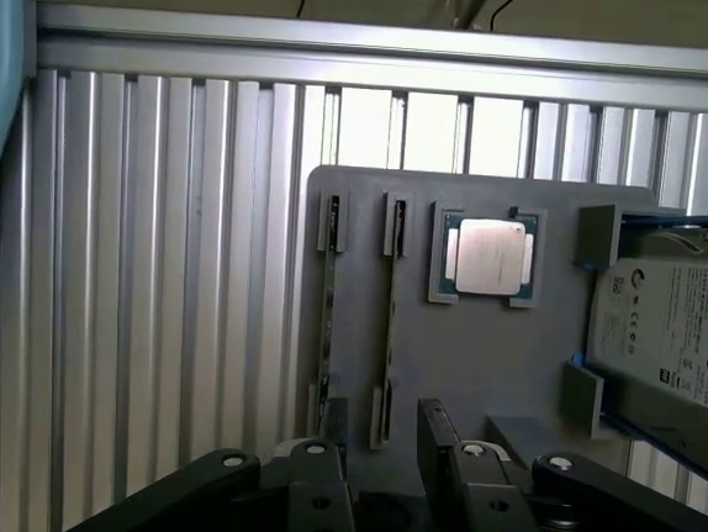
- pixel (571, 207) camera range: 29.0 centimeters
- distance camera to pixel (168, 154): 29.0 centimeters
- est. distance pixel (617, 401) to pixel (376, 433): 13.1 centimeters
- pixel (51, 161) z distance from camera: 28.8 centimeters
